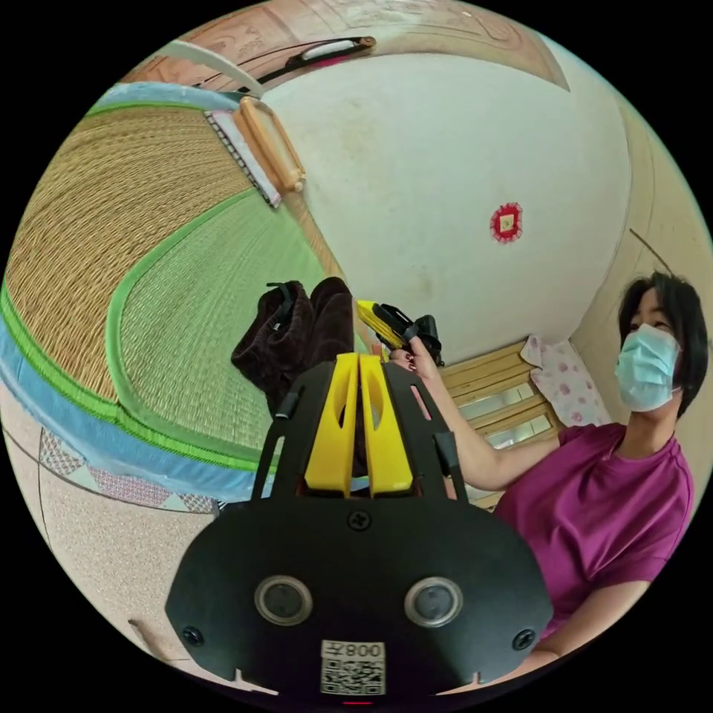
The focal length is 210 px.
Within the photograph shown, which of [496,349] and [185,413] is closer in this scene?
[185,413]

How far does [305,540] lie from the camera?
4.2 centimetres

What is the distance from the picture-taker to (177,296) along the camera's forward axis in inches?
9.52

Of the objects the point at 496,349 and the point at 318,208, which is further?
the point at 496,349

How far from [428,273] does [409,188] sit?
0.737 meters

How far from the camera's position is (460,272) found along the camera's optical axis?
5.321 ft

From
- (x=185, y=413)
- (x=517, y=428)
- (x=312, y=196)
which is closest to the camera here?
(x=185, y=413)

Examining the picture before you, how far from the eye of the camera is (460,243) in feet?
4.553

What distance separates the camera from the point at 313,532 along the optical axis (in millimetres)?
44

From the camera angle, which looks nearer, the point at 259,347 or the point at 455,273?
the point at 259,347

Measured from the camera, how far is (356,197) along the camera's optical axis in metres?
1.070

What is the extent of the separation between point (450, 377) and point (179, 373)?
299.2 cm

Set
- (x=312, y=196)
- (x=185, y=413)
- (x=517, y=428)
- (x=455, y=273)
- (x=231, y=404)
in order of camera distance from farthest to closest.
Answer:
(x=517, y=428)
(x=455, y=273)
(x=312, y=196)
(x=231, y=404)
(x=185, y=413)

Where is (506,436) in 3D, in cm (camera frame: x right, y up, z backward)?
(196.6, -95.7, -229.8)

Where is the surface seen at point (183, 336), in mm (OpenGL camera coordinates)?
(-263, 43, -246)

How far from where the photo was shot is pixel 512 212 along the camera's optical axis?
3.617 feet

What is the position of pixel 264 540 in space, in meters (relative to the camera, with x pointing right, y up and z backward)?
(-0.026, -0.047, -0.041)

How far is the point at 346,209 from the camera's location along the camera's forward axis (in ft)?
3.712

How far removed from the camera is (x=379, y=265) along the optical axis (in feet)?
4.989

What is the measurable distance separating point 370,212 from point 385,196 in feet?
0.483

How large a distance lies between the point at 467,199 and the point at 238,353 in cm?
166.2

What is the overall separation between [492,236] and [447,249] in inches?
16.82

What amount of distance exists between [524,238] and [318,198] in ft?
5.627
